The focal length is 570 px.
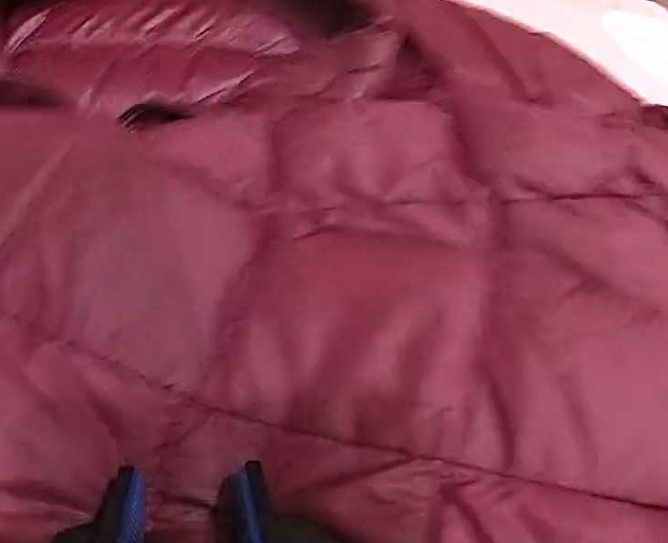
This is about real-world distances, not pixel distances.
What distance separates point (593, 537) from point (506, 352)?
53mm

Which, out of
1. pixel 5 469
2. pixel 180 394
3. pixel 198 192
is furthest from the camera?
pixel 198 192

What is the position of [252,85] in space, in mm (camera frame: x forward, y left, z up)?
(217, 30, 75)

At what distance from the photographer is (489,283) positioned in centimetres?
15.6

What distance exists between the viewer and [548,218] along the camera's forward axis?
0.542ft

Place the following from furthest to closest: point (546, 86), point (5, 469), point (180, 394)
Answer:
point (546, 86) → point (180, 394) → point (5, 469)

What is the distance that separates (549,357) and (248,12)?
208mm

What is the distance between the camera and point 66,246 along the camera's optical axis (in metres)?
0.141

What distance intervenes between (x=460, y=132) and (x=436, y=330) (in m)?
0.077

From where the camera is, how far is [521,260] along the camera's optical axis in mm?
160

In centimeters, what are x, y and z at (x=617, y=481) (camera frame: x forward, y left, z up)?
(12.7, -7.7, -5.0)

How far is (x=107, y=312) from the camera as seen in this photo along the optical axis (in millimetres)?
136

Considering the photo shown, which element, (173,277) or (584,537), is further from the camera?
(173,277)

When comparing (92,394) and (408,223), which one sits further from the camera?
(408,223)

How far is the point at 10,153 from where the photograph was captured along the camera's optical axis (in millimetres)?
156

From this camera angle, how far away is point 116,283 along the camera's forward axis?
140 millimetres

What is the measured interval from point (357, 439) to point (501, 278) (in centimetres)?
6.3

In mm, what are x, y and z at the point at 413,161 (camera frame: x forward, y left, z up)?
(178, -26, 35)

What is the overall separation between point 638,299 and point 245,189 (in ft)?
0.407

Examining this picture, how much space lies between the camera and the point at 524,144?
0.584 feet

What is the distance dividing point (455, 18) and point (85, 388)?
0.222 meters

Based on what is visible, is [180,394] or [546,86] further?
[546,86]

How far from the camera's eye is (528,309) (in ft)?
0.498
